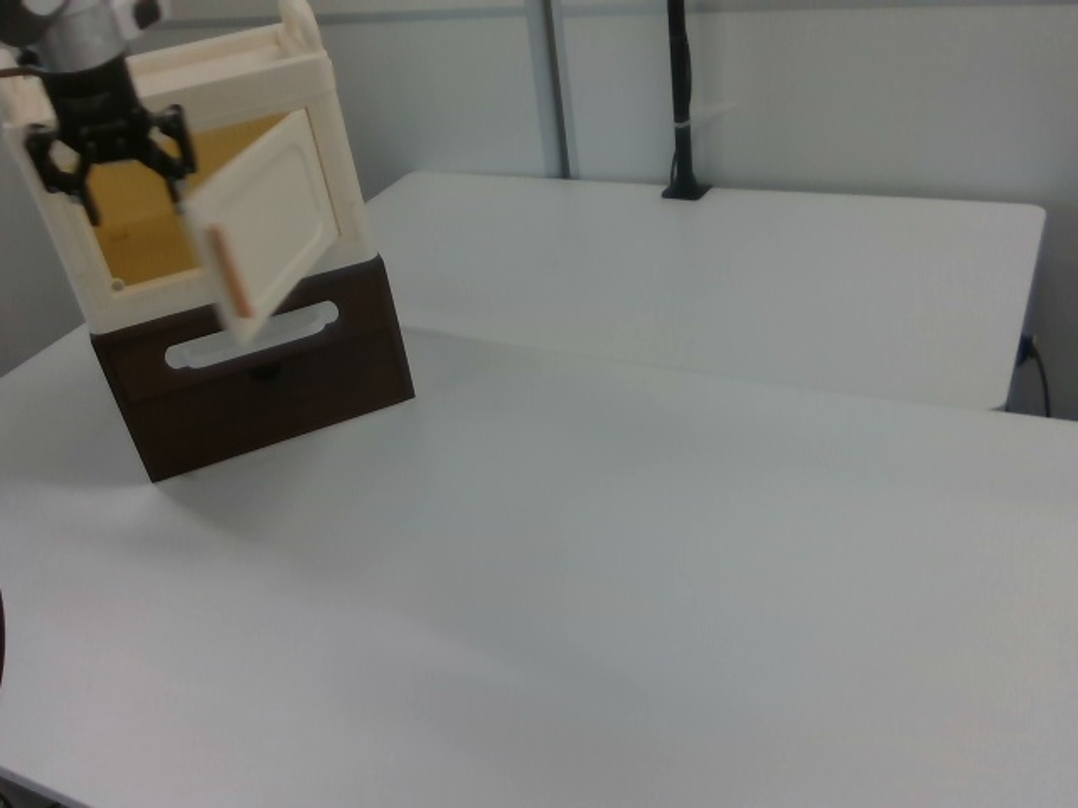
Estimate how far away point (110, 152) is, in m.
0.951
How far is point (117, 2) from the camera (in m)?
0.865
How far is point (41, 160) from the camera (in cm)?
94.0
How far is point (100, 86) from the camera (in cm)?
88.3
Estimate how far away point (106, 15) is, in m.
0.855
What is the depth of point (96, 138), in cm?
93.7
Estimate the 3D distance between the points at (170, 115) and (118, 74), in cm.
6.4
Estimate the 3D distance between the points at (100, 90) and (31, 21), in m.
0.135
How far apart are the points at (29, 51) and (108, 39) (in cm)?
6.3
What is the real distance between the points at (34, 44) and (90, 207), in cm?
18.2
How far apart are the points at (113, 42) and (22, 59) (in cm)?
7.3
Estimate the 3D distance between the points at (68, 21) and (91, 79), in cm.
5.6
